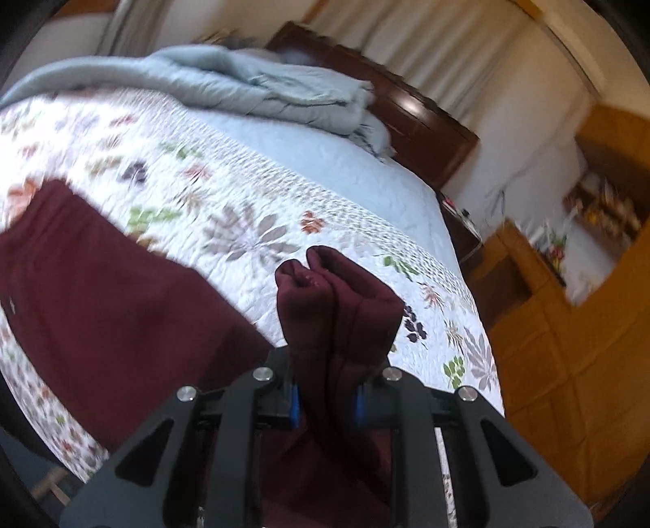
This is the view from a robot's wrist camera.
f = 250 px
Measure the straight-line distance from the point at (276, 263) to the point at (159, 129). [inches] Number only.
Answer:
20.3
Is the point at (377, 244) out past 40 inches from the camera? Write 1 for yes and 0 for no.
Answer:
0
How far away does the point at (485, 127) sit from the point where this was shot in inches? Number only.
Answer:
53.4
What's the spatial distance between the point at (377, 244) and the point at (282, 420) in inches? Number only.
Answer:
20.9
